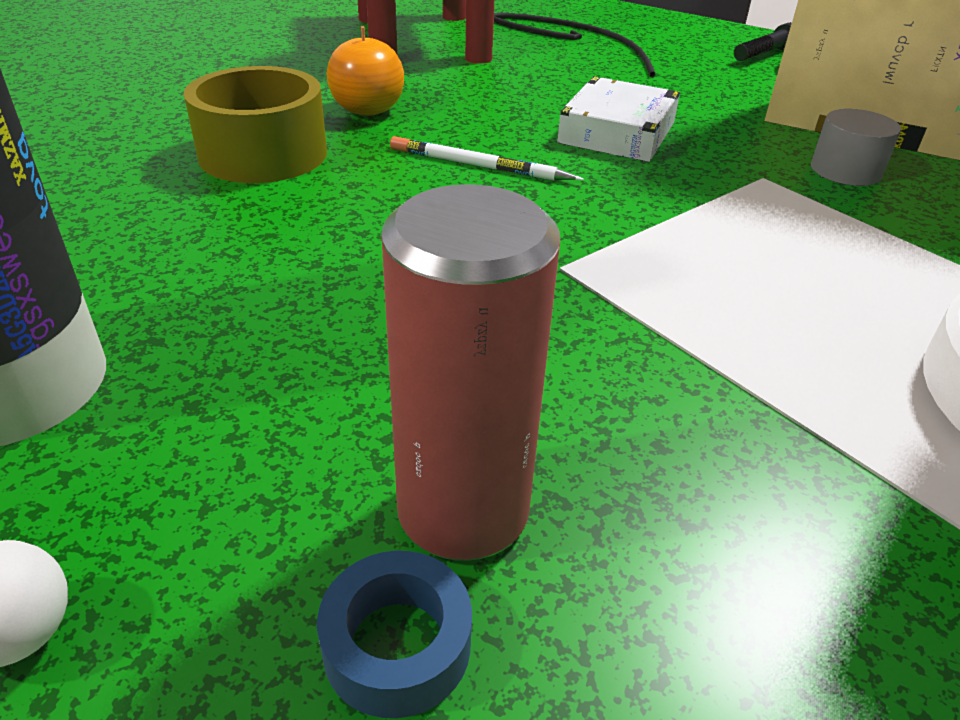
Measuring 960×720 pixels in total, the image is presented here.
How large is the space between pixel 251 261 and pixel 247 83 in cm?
18.7

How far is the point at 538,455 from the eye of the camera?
33.6 centimetres

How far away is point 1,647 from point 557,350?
0.26 metres

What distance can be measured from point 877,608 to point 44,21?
0.89 metres

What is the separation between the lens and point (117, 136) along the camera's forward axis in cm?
57.3

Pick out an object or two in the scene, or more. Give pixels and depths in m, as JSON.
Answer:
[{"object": "can", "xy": [467, 362], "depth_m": 0.225}]

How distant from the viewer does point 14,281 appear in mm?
299

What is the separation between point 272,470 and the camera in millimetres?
324

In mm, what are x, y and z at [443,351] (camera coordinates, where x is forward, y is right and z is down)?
(224, -11, -2)

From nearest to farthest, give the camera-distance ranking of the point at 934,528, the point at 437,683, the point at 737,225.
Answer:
1. the point at 437,683
2. the point at 934,528
3. the point at 737,225

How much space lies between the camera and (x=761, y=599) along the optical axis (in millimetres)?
283

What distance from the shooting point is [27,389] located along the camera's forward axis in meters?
0.32

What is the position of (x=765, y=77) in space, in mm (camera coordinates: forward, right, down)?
(718, 269, -266)

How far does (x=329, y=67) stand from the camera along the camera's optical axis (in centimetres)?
59.0

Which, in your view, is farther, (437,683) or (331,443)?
(331,443)

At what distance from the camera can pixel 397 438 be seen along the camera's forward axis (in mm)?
266

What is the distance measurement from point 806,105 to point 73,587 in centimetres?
60.3
